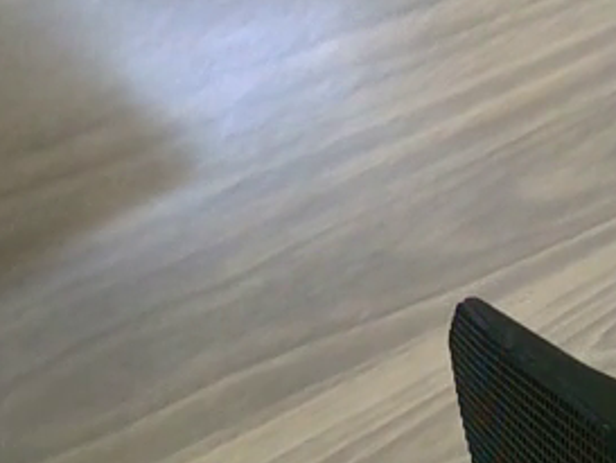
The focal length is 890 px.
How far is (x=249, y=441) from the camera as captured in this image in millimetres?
215

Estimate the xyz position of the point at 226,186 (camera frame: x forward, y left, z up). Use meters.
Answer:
(0.185, 0.017, 0.010)

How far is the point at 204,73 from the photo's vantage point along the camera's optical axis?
0.172m

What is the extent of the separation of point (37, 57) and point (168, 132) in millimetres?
31

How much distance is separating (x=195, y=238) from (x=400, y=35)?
64mm

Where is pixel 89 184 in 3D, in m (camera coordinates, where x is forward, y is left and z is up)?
(0.167, 0.042, 0.009)

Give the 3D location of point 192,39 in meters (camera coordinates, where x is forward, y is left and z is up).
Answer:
(0.168, 0.022, 0.037)

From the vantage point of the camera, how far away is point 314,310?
0.692ft

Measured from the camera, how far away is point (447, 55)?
0.205 m

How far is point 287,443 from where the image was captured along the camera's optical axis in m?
0.223

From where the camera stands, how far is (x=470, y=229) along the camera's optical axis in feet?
0.757

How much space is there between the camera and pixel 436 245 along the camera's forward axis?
0.741ft

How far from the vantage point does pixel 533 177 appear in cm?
23.7

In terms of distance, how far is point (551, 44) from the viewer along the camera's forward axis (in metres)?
0.223

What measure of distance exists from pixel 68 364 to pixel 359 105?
0.084 m

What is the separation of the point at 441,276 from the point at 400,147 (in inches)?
1.61

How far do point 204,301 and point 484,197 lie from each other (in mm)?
80

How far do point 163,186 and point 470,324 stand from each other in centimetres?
6.9

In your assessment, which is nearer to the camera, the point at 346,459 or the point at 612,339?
the point at 346,459
